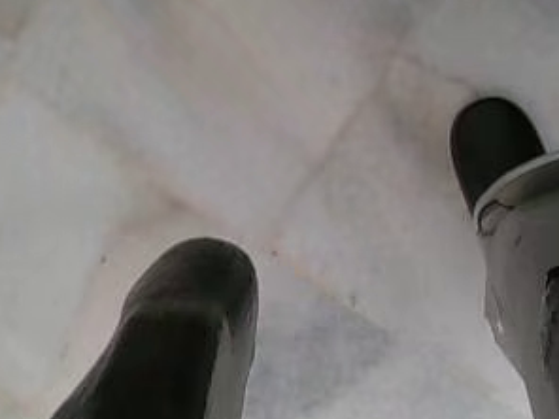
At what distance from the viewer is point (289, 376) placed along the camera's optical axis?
2.178 ft

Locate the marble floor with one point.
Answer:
(2, 223)

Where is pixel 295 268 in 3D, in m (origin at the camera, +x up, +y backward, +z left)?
(-0.051, -0.649, -0.014)

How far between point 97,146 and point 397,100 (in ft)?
0.85

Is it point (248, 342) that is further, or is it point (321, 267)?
point (321, 267)

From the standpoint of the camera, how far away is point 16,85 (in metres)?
0.67

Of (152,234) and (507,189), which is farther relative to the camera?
(152,234)

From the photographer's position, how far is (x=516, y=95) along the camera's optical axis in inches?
23.36

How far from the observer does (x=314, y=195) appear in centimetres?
63.6

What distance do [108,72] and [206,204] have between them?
0.454ft

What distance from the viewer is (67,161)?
67.4 centimetres

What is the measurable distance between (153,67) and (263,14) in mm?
103

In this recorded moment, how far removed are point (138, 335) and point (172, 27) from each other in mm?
591

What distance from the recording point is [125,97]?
2.147ft

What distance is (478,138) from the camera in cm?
57.9

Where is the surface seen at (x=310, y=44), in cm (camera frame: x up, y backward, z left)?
(13.3, -61.7, -2.6)

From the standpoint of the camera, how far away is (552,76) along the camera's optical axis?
0.59 metres

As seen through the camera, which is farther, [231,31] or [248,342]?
[231,31]
